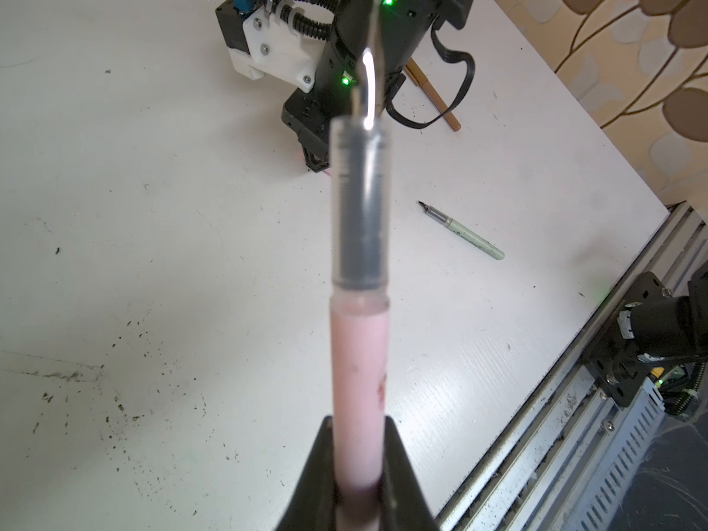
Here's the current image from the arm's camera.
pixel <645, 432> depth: 34.1 cm
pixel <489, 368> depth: 32.1 cm
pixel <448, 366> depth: 31.0 cm
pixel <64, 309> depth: 24.4 cm
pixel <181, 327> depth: 26.1 cm
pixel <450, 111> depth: 41.4 cm
